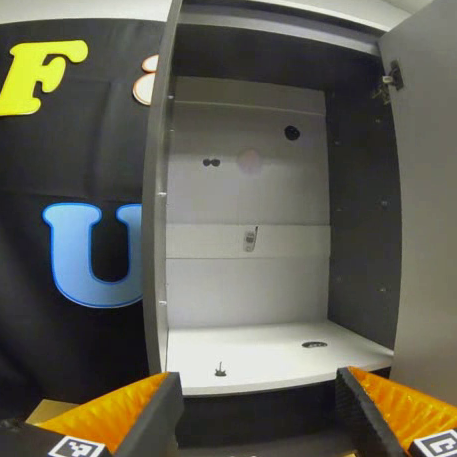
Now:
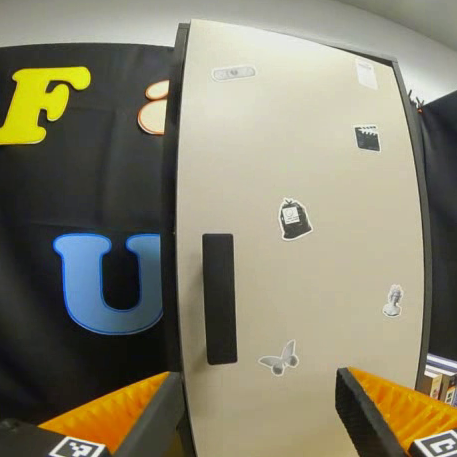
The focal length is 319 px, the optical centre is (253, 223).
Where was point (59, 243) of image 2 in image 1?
[49, 213]
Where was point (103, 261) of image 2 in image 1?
[92, 231]
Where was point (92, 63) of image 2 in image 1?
[90, 37]
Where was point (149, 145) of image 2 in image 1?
[142, 116]
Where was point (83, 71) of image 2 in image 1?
[80, 44]
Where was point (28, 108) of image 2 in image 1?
[24, 80]
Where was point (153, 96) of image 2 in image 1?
[150, 68]
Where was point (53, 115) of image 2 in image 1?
[48, 87]
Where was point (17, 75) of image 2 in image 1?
[15, 49]
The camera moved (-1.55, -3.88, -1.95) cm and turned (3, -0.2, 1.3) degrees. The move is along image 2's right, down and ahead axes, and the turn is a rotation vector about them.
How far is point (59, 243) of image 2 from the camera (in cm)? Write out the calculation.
Same point in image 1: (49, 213)
Lens distortion: too large to triangulate
Estimated depth: about 72.6 cm
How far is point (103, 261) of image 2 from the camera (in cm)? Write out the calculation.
Same point in image 1: (92, 231)
Lens distortion: too large to triangulate
Estimated depth: about 76.2 cm
